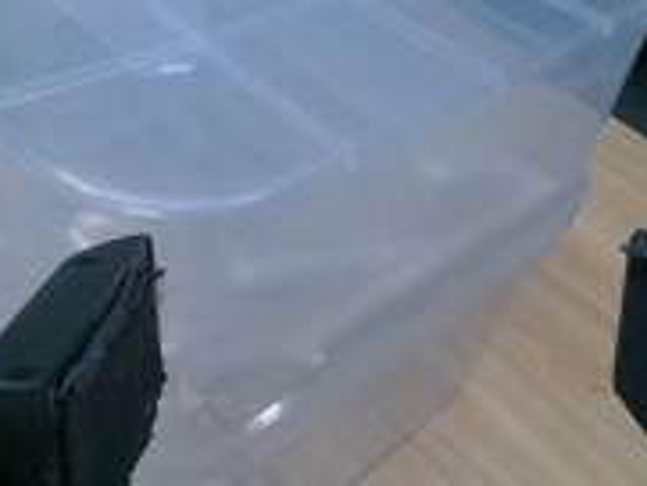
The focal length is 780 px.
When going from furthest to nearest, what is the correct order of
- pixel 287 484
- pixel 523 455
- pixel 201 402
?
pixel 523 455, pixel 287 484, pixel 201 402

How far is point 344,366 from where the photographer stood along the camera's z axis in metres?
0.19

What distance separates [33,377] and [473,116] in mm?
125

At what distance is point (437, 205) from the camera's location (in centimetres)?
18.5

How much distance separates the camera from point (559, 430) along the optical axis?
31.4cm

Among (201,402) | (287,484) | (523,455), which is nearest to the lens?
(201,402)

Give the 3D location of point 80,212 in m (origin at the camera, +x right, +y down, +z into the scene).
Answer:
(-0.038, -0.005, 0.121)

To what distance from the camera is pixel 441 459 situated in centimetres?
29.8

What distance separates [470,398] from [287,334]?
17.0 cm

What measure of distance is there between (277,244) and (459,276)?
7.7cm

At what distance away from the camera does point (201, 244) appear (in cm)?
12.4

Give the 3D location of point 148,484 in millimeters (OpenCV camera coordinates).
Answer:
(-36, 50, 162)

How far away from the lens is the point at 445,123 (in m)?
0.17

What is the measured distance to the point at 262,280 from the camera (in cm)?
15.3

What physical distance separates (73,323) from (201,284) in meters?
0.06

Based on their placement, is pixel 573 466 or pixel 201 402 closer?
pixel 201 402

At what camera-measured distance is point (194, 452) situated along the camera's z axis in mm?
163

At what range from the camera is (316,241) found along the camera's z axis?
0.518ft

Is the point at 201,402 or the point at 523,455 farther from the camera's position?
the point at 523,455

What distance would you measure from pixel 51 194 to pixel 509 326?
262 mm

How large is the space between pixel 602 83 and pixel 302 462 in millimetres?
137

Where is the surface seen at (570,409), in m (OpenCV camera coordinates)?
(0.102, 0.068, 0.322)
